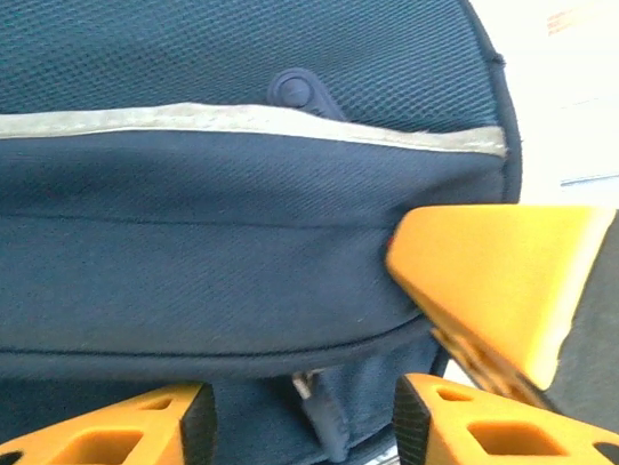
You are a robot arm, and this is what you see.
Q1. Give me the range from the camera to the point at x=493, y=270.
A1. 3.4 inches

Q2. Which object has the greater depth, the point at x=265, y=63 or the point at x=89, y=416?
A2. The point at x=265, y=63

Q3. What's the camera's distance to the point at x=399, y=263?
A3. 3.9 inches

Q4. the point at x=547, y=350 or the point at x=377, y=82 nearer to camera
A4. The point at x=547, y=350

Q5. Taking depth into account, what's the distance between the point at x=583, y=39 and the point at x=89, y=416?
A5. 28.5 inches

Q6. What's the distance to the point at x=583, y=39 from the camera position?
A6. 23.7 inches

